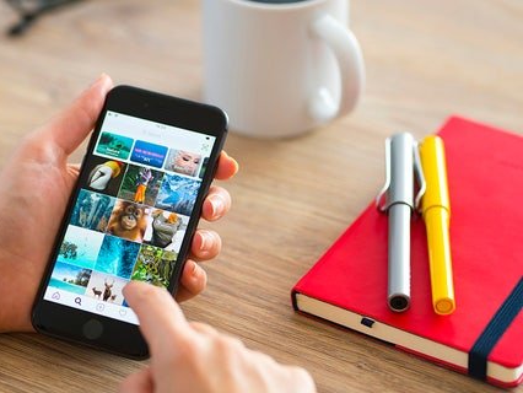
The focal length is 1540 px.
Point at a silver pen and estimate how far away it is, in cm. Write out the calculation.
Pixel: (400, 215)
Edge pixels: (398, 311), (403, 133)
Span in the image = sqrt((403 - 398)^2 + (311 - 133)^2) = 178 px
Actual span ≈ 10.5 cm
Depth = focal length * actual span / span in the image = 1540 * 10.5 / 178 = 90.8 cm
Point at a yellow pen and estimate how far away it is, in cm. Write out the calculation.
Pixel: (437, 224)
Edge pixels: (432, 135), (443, 315)
Span in the image = sqrt((443 - 432)^2 + (315 - 135)^2) = 180 px
Actual span ≈ 10.5 cm
Depth = focal length * actual span / span in the image = 1540 * 10.5 / 180 = 89.8 cm
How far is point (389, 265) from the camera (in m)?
0.878
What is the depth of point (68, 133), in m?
0.918
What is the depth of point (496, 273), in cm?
88.0
